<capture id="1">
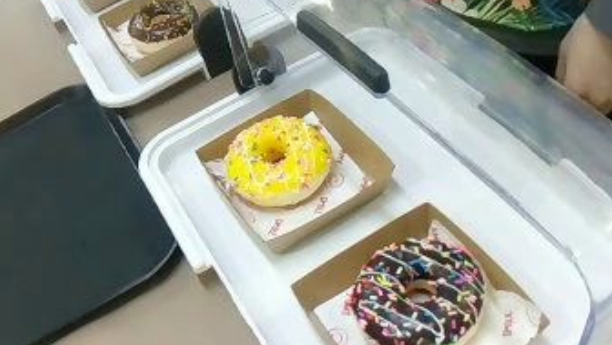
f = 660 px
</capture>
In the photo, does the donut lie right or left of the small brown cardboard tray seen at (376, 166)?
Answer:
Left.
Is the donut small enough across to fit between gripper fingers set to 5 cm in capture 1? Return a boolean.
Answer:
False
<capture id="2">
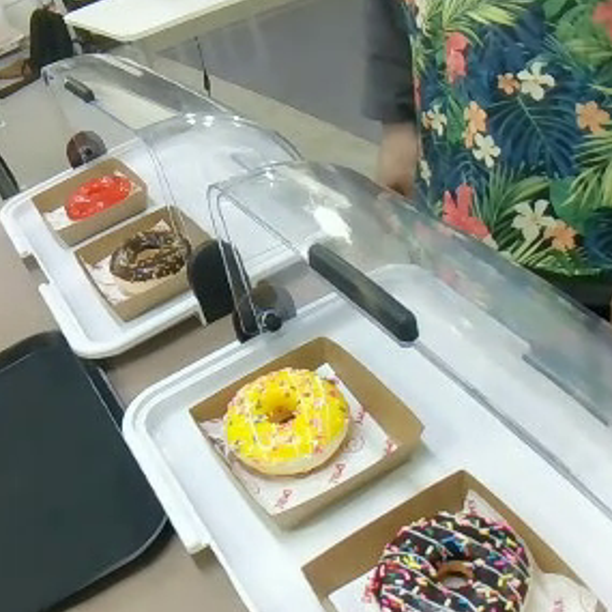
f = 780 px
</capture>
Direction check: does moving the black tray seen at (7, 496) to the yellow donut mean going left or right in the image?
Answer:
Right.
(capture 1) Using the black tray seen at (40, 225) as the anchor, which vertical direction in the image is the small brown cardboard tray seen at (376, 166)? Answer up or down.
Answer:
Up.
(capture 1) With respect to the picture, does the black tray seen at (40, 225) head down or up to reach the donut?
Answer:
Up.
